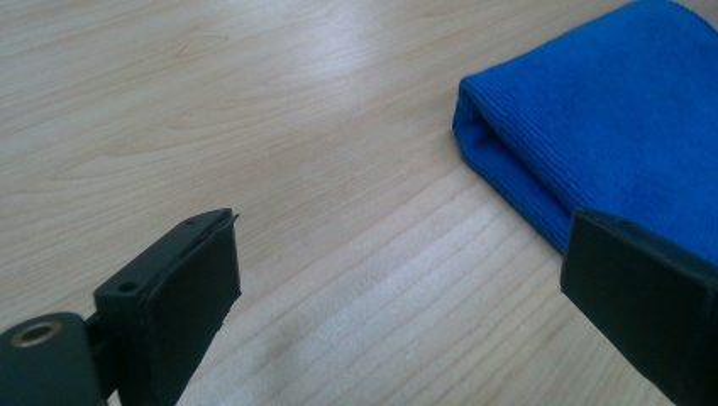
1. Give the 3D distance separating the spot at pixel (613, 225) and the spot at pixel (90, 88). In centimeters, please. Round it.
24
2. What depth does the camera see the spot at pixel (38, 219) at in centimeters? Round it.
15
3. I need the depth offset of the spot at pixel (424, 144) relative to the spot at pixel (564, 207), please. In centimeters, please. Round it.
3
4. Where along the depth axis is the spot at pixel (561, 205), counting from the camera in centimeters? Round it.
15
5. For the spot at pixel (90, 88) and the spot at pixel (613, 225), how much farther from the camera is the first in centimeters? Round it.
11
